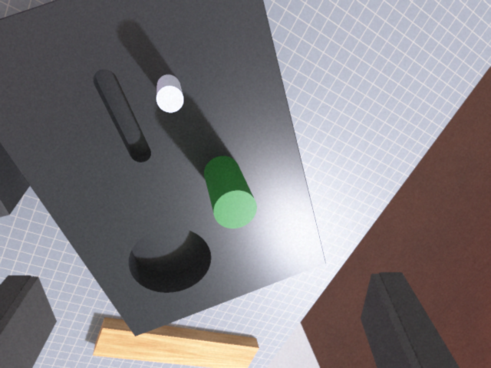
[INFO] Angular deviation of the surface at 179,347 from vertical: 90 degrees
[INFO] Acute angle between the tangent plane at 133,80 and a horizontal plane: 0 degrees
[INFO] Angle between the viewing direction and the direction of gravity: 29 degrees
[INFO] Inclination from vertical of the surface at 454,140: 0 degrees
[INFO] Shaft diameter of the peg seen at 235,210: 2 cm
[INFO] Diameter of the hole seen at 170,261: 5 cm
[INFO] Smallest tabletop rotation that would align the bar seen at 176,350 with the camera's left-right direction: 24 degrees
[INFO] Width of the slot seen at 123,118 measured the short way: 1 cm
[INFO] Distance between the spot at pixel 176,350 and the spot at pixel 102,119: 21 cm
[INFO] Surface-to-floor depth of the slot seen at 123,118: 1 cm
